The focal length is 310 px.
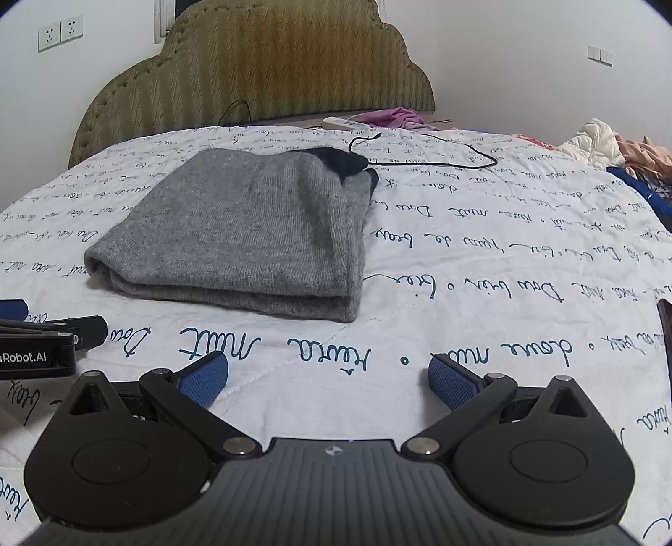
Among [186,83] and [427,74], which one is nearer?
[186,83]

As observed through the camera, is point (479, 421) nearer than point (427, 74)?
Yes

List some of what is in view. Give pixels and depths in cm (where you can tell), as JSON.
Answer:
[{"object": "garment", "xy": [248, 234], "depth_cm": 21.1}, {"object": "black cable", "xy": [435, 164]}]

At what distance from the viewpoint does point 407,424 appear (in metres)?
0.12

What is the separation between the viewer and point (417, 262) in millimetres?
221

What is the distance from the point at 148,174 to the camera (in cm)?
42.2

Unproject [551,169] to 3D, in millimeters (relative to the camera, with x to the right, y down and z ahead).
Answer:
(405, -207, 448)

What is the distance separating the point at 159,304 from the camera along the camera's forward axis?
17.9 centimetres

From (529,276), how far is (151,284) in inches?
10.71

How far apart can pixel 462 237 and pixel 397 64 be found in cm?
172.6

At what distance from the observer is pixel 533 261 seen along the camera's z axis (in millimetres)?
227

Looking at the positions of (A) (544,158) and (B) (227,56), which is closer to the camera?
(A) (544,158)

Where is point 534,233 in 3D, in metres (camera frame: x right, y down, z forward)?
(0.207, -0.049, 0.269)

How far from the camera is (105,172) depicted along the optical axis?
46.8 cm

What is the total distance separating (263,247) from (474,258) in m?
0.16

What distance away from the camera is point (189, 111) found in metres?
0.91

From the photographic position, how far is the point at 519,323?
0.551 ft

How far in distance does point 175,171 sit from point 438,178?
0.32m
